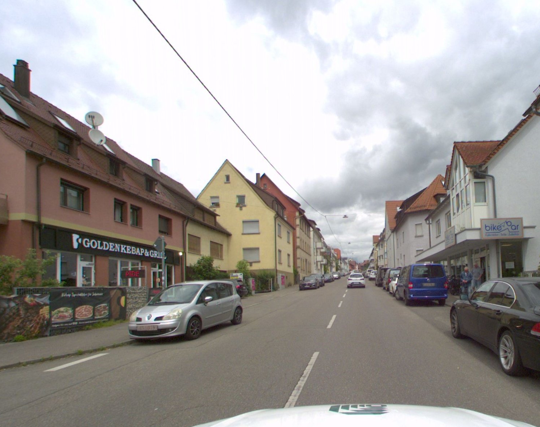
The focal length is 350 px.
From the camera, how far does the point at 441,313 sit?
1137cm

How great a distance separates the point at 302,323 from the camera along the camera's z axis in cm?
1061

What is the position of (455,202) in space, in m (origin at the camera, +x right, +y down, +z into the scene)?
(10.41, -0.77, 18.32)

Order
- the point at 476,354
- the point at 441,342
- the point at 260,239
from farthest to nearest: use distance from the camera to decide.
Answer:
the point at 260,239, the point at 441,342, the point at 476,354

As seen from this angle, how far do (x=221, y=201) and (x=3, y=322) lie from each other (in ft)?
96.6

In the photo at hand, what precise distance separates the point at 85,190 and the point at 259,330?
14126 mm

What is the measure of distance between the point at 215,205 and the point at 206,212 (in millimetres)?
6253

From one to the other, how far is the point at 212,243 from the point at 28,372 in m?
27.6

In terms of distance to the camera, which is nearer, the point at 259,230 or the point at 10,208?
the point at 10,208

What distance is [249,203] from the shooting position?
39.0 meters

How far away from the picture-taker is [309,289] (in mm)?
34806

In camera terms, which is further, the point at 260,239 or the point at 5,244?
the point at 260,239

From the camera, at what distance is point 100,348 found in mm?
9453

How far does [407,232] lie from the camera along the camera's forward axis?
40.1m

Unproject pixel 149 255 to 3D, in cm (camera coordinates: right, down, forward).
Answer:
(-740, 284, 2495)

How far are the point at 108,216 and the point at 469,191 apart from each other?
19.0m

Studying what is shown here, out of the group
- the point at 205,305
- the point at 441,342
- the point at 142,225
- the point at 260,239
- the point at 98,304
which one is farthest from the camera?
the point at 260,239

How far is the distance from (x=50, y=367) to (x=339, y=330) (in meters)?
6.04

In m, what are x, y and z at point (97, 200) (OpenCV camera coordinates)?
(-8.44, -0.45, 20.99)

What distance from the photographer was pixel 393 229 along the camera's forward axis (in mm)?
56659

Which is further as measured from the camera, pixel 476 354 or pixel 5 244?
pixel 5 244

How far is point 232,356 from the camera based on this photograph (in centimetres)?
658

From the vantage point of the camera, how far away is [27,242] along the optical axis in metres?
17.0
